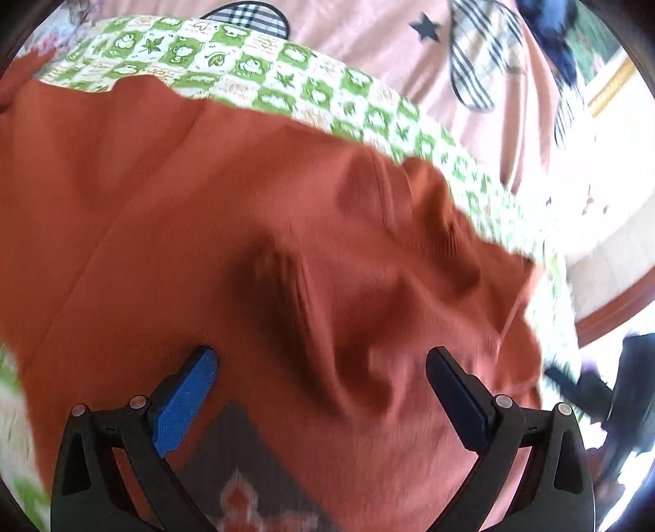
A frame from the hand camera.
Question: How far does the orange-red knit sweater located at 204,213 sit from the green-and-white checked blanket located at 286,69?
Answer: About 218 mm

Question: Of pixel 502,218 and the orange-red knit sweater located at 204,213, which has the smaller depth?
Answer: The orange-red knit sweater located at 204,213

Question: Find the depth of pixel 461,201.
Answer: About 319 mm

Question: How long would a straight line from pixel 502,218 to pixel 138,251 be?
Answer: About 519 mm

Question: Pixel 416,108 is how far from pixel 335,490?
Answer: About 401 mm

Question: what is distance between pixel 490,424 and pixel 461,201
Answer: About 342 mm

